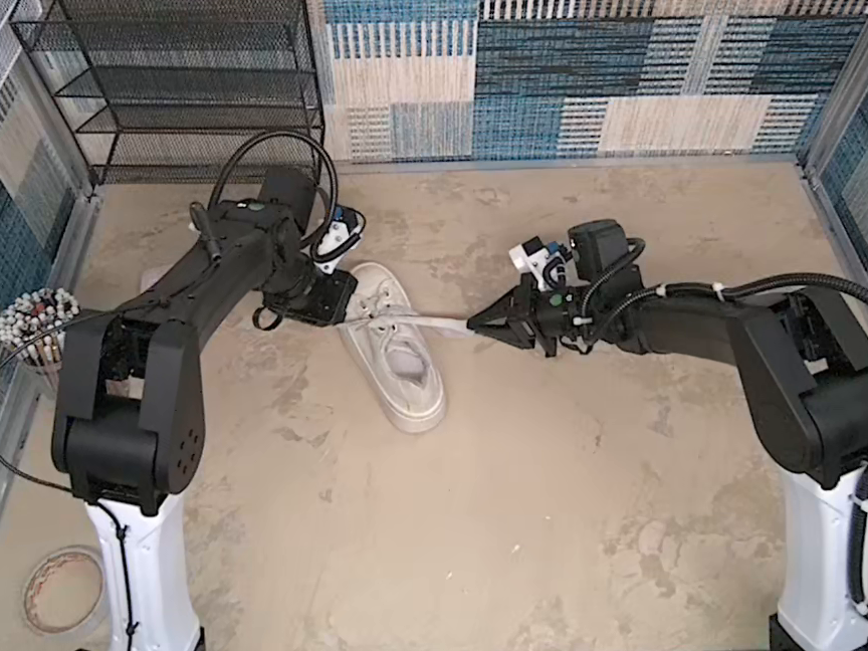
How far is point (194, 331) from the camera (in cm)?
55.2
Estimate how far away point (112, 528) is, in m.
0.568
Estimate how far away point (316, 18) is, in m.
1.059
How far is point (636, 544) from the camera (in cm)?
85.6
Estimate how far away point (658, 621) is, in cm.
80.8
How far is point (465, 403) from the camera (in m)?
0.971
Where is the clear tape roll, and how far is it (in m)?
(65, 583), 0.831 m
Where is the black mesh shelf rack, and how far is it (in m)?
(165, 71), 1.119 m
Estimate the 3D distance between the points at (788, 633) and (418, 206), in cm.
72.0
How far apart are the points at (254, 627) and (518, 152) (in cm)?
79.1
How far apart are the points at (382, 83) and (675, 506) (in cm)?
69.9
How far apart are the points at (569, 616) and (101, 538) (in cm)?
49.3
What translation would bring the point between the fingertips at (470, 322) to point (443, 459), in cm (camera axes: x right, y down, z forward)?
-3.6, 16.2, -4.1
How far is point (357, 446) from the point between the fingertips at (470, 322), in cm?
20.8
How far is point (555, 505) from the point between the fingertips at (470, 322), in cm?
23.9
